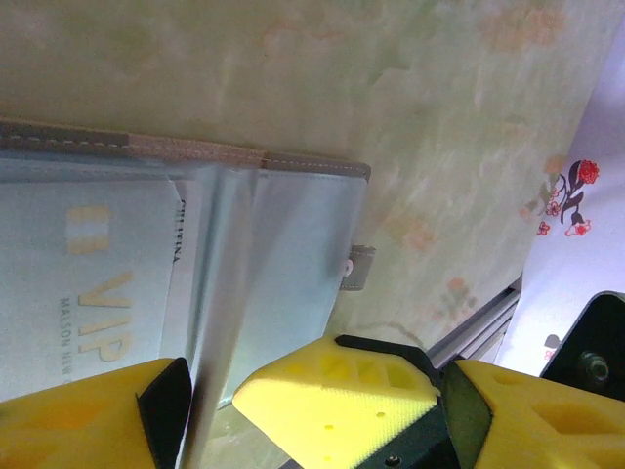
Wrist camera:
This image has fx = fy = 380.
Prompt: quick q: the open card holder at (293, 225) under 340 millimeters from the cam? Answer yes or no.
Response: Yes

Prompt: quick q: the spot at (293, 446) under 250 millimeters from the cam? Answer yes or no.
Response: Yes

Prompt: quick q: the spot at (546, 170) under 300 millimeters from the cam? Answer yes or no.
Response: No

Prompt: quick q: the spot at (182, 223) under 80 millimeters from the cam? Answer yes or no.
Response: No

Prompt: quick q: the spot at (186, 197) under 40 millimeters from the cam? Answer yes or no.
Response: No

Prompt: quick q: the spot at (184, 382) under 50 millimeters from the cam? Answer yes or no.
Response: No

